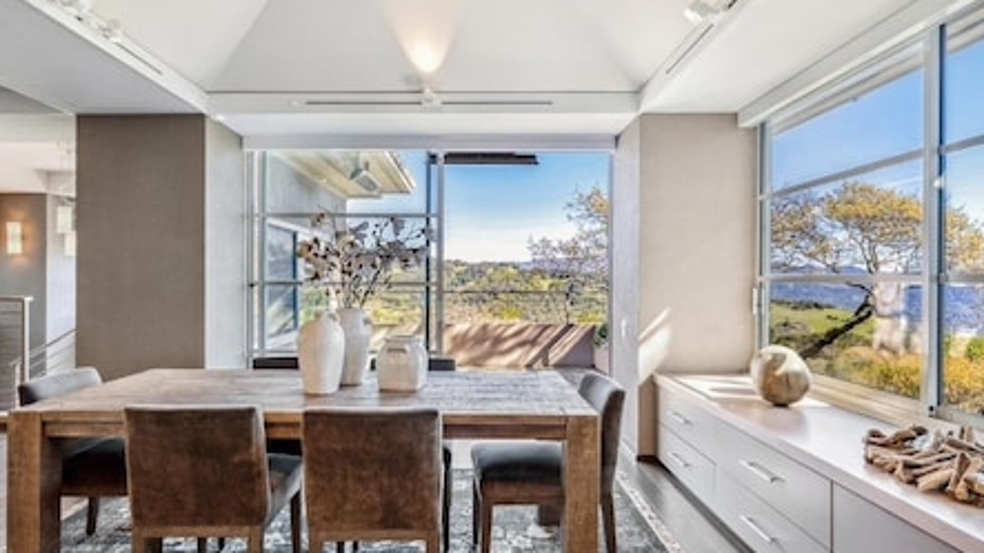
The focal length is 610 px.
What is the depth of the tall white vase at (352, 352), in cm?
276.8
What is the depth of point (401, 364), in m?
2.613
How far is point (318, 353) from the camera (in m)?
2.580
